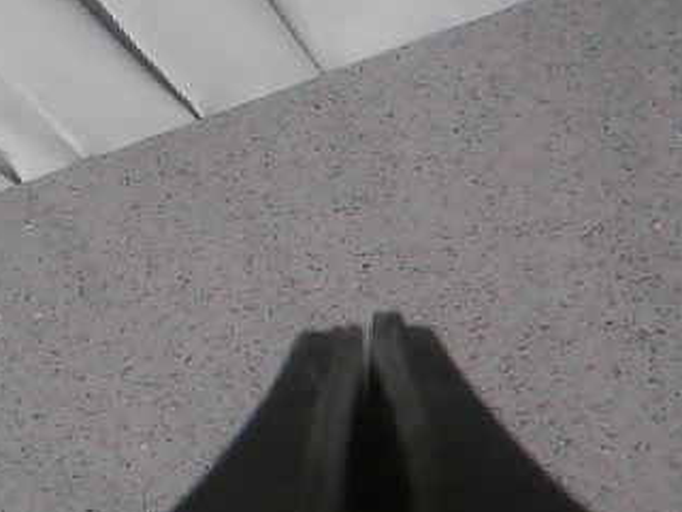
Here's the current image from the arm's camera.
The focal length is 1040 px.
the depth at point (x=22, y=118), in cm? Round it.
68 cm
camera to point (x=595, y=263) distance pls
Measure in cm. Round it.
52 cm
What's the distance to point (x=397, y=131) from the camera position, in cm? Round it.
62 cm
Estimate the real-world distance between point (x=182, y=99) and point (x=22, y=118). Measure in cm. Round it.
10 cm
